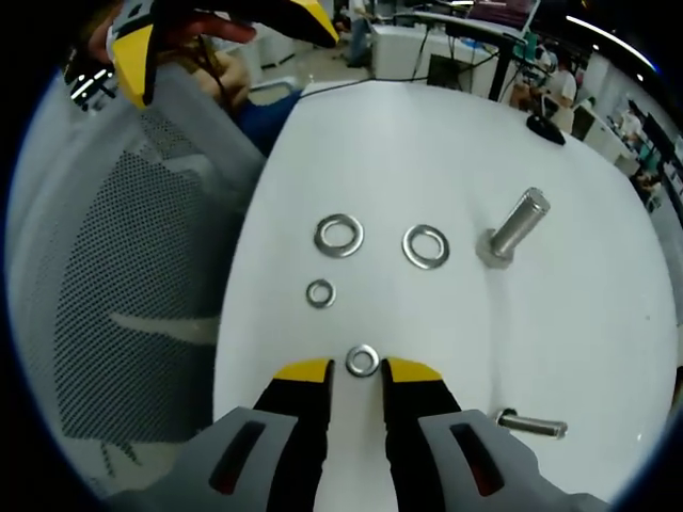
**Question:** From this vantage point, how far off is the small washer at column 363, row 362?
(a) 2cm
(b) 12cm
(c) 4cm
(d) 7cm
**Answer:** b

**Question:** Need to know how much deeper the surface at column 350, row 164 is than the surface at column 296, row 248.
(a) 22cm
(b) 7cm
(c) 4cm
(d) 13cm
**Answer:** c

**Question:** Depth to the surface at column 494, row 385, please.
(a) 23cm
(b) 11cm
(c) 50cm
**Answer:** b

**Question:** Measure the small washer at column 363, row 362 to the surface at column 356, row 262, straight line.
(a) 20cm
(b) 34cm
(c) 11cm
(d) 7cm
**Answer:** d

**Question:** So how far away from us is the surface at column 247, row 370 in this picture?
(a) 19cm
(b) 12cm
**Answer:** b

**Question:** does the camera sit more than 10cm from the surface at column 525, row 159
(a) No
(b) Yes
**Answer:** b

